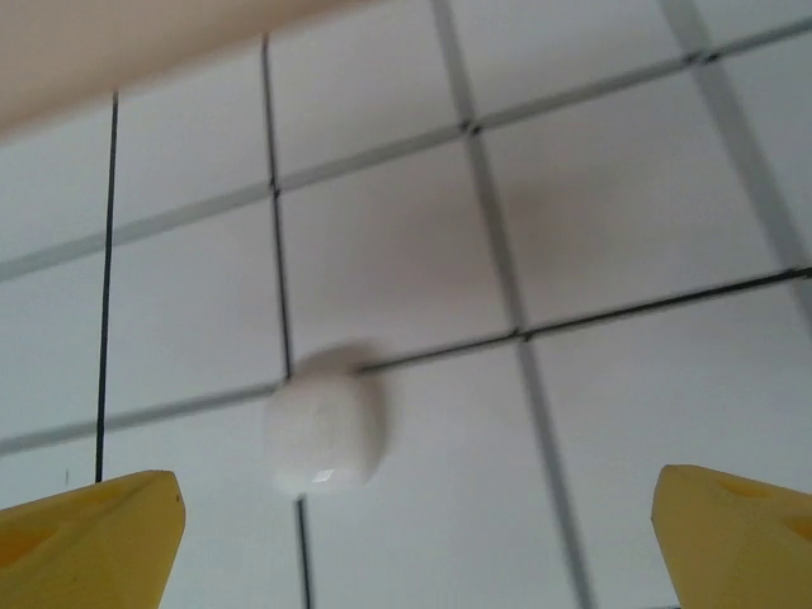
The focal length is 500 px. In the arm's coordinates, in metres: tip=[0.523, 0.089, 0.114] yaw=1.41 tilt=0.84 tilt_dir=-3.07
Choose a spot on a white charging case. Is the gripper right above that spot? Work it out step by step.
White charging case: at (324, 434)
Going straight down, the gripper lands at: (485, 492)
Error right in the image ≈ -0.059 m
Error up in the image ≈ 0.023 m
Image right, in the arm's axes = (cos(yaw), sin(yaw)) = (cos(1.41), sin(1.41)) = (0.160, 0.987)
Image up, in the arm's axes = (-sin(yaw), cos(yaw)) = (-0.987, 0.160)
Move = error right × image right + error up × image up = -0.059 × (0.160, 0.987) + 0.023 × (-0.987, 0.160) = (-0.032, -0.055) m
Target = tip + move = (0.523, 0.089) + (-0.032, -0.055) = (0.491, 0.034) m
Length of the move = √((-0.032)² + (-0.055)²) = 0.064 m
Lined up (within 0.02 m)? 0.064 ≥ 0.02, so no
